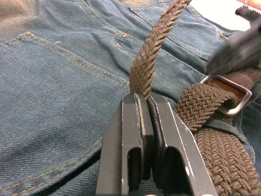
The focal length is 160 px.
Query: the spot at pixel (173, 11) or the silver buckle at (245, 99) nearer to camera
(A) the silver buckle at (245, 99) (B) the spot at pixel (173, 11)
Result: (B)
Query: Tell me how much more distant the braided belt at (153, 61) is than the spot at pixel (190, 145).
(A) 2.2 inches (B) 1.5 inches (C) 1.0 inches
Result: (C)
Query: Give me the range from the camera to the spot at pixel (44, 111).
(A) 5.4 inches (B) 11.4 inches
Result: (A)
